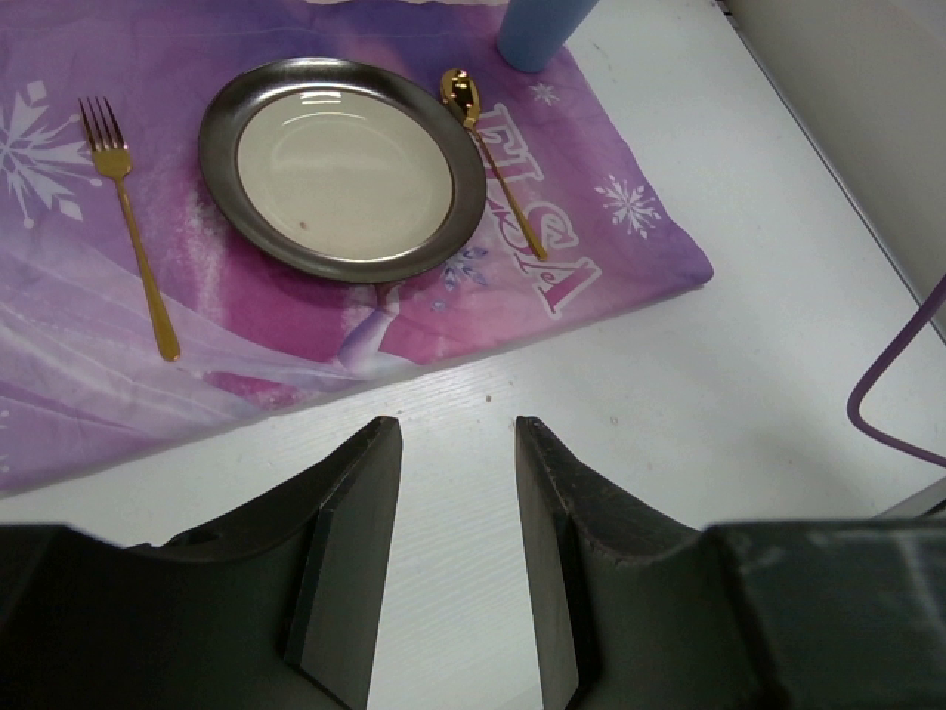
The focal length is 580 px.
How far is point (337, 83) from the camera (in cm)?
49.1
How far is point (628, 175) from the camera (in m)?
0.59
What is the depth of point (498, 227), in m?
0.51
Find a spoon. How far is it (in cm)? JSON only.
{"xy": [458, 88], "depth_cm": 53.9}
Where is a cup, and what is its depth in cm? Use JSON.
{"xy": [537, 28], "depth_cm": 55.8}
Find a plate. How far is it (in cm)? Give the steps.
Position in the image: (336, 163)
Edges: (199, 141), (485, 199)
Size in the image = sqrt((485 - 199)^2 + (199 - 141)^2) = 292 px
Physical size ≈ 22.0 cm
Depth = focal length * physical size / size in the image = 580 * 22.0 / 292 = 43.7 cm
